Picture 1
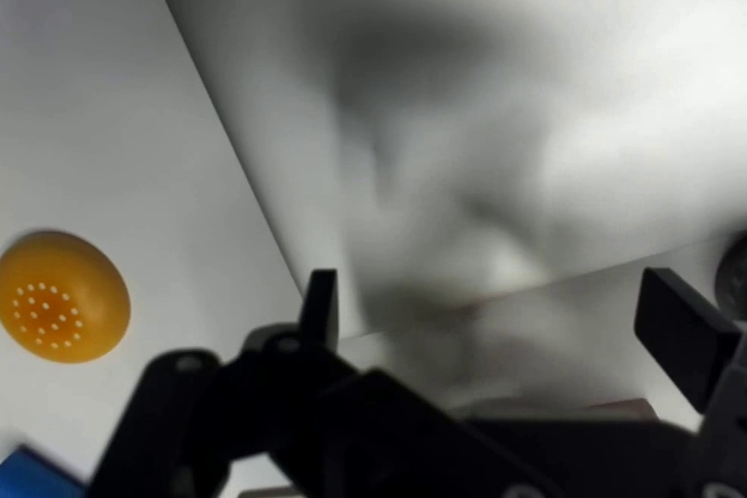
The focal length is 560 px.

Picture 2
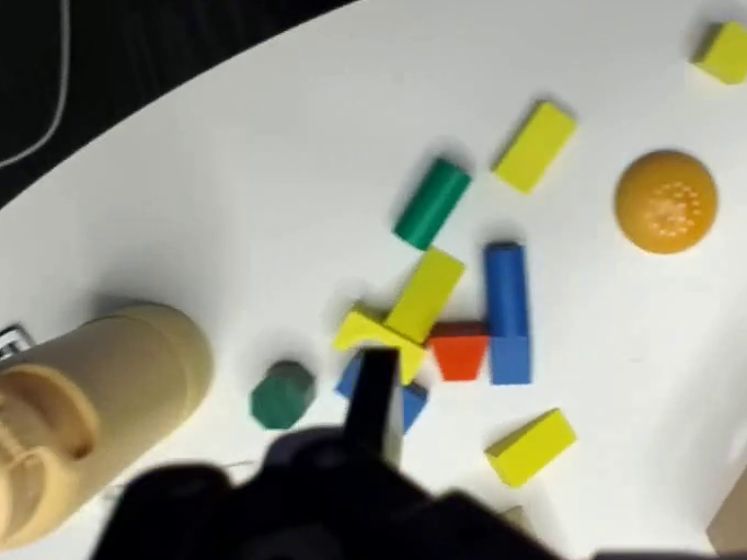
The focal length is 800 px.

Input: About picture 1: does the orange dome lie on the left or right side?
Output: Left.
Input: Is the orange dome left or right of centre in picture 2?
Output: Right.
